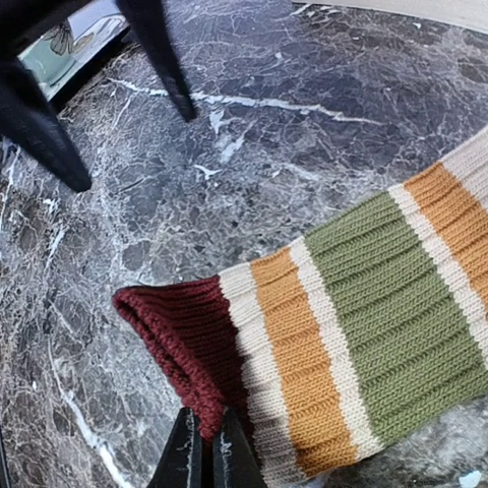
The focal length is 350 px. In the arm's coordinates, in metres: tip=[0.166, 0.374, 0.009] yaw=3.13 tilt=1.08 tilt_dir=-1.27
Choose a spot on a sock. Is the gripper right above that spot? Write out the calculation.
Sock: at (398, 312)
Going straight down, the gripper lands at: (222, 422)
Offset right in the image ≈ 0.058 m
Offset up in the image ≈ 0.023 m
Image right, in the arm's axes = (cos(yaw), sin(yaw)) = (cos(3.13), sin(3.13)) = (-1.000, 0.012)
Image up, in the arm's axes = (-sin(yaw), cos(yaw)) = (-0.012, -1.000)
Move = offset right × image right + offset up × image up = 0.058 × (-1.000, 0.012) + 0.023 × (-0.012, -1.000) = (-0.058, -0.022) m
New position = tip + move = (0.166, 0.374) + (-0.058, -0.022) = (0.108, 0.352) m
Distance to move = √((-0.058)² + (-0.022)²) = 0.062 m
Lined up (within 0.02 m)? 0.062 ≥ 0.02, so no
